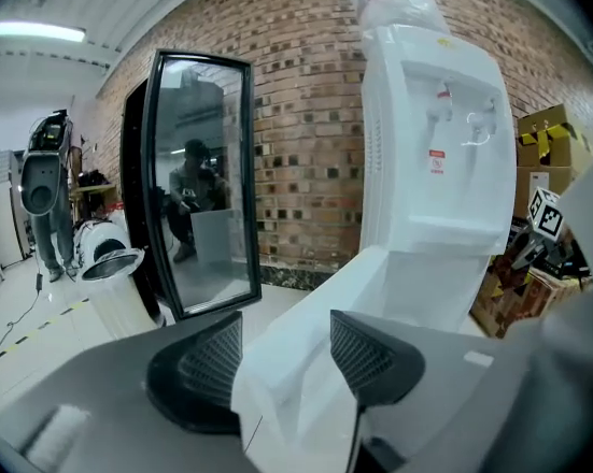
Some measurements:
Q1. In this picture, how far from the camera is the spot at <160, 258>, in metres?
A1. 0.429

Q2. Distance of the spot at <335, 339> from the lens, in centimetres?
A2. 9.3

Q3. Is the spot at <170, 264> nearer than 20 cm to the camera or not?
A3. No

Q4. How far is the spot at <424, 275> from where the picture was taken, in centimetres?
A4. 30.1

